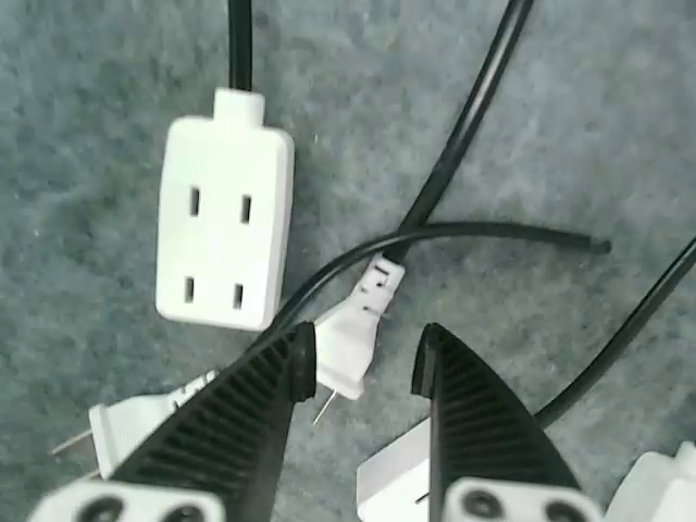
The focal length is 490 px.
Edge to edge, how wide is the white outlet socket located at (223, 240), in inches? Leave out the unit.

1.2

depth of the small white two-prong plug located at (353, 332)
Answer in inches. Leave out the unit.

5.4

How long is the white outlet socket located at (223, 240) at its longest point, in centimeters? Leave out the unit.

5.7

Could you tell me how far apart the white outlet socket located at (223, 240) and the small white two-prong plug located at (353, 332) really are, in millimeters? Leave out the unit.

43

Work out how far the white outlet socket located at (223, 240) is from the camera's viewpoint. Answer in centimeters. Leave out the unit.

12.0

